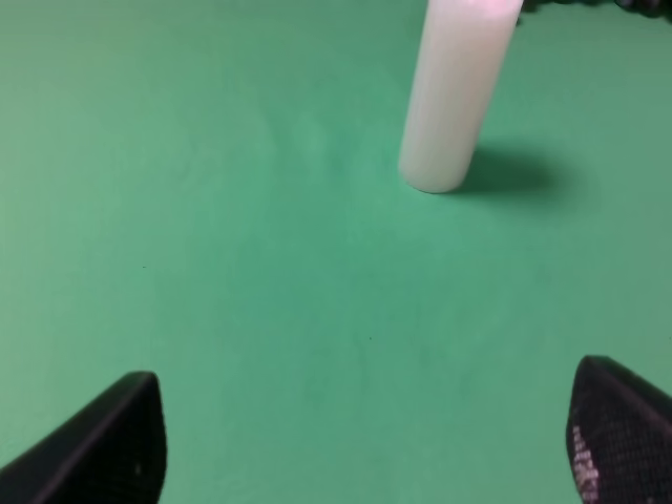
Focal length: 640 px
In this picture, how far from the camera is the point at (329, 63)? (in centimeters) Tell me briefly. The point at (329, 63) is at a depth of 50.8 centimeters.
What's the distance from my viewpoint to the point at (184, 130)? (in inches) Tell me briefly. The point at (184, 130) sits 17.8 inches from the camera.
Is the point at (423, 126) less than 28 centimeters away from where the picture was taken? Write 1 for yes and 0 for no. 0
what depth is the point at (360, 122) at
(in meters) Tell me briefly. The point at (360, 122) sits 0.465 meters from the camera.
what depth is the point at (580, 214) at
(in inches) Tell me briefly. The point at (580, 214) appears at a camera distance of 16.3 inches.
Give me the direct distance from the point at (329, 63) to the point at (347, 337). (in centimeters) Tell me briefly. The estimated distance from the point at (347, 337) to the point at (329, 63) is 25.2 centimeters.
